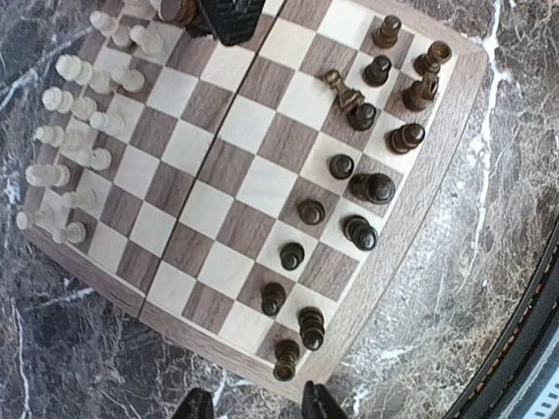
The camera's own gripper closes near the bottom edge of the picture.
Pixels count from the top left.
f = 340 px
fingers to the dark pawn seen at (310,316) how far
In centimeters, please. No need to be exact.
About 11 cm

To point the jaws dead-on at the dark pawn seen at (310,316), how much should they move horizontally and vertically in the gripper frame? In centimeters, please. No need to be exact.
3 cm to the right, then 5 cm down

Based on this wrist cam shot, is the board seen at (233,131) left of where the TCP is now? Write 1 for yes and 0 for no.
1

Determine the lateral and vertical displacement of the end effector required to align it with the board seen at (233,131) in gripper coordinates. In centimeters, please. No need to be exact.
1 cm to the left, then 5 cm up

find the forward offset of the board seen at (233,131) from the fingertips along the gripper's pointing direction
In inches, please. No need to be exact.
About 6 in

